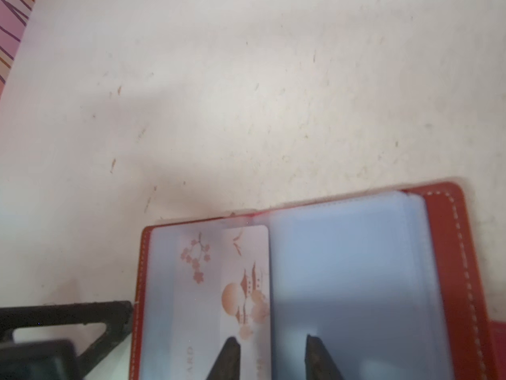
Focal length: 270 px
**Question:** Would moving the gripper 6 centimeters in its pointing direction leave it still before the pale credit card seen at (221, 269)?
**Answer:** No

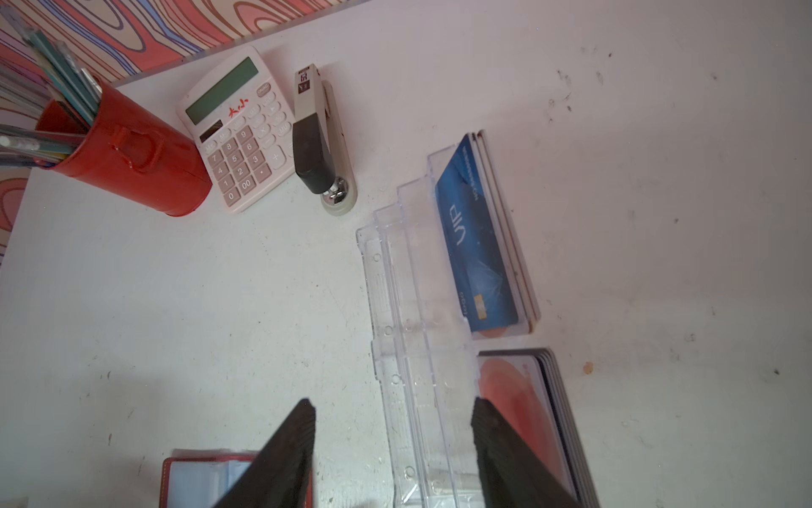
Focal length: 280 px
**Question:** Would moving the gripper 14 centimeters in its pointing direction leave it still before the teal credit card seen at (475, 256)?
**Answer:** No

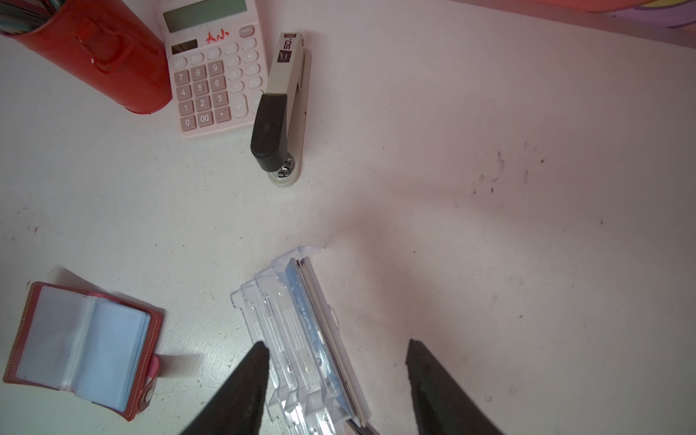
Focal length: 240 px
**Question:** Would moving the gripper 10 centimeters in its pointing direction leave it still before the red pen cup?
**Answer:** Yes

